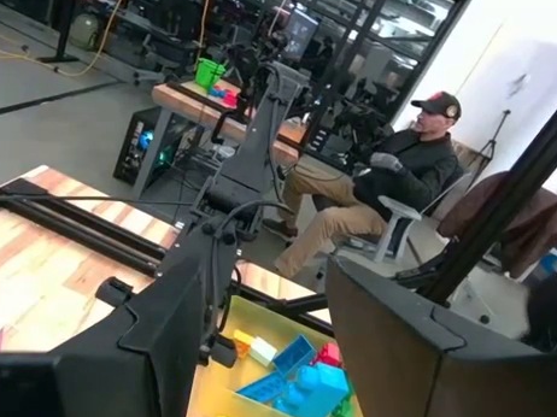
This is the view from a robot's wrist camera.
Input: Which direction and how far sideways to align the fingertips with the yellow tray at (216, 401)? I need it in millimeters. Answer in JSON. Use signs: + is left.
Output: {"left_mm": 33}
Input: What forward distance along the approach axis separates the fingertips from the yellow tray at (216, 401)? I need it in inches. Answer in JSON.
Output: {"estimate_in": 10.9}
